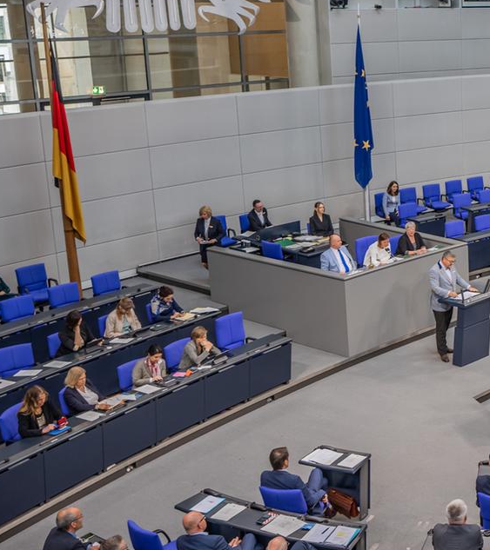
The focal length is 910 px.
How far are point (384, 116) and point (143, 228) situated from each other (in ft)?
18.1

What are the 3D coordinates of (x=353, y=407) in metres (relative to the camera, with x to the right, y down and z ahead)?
(1.22, 1.46, 10.23)

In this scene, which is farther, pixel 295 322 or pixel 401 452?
pixel 295 322

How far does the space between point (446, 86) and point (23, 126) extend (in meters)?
8.90

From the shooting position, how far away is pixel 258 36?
1747 centimetres

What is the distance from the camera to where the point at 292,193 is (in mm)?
16773

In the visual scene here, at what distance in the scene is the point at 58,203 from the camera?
46.4 ft

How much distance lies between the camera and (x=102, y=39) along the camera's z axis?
15505 mm

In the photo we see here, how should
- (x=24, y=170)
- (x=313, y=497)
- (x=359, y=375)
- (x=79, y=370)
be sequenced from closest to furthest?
(x=313, y=497), (x=79, y=370), (x=359, y=375), (x=24, y=170)

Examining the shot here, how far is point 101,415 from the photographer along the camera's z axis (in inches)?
347

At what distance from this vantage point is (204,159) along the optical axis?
15.6 meters

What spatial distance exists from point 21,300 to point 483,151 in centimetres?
1118

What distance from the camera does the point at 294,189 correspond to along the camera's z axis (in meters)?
16.8

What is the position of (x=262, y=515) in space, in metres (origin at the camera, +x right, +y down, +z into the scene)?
(0.14, 1.80, 7.06)

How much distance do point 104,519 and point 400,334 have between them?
509 centimetres

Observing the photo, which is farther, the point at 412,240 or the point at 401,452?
the point at 412,240

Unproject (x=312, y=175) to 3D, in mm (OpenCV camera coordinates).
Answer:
(1253, -1855, 16944)

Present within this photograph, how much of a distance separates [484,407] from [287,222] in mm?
6571

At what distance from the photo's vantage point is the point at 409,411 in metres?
10.0

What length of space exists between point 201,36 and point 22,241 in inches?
207

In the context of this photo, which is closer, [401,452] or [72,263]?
[401,452]

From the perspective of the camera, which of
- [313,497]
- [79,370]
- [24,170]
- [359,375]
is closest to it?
[313,497]

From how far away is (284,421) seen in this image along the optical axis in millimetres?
9992
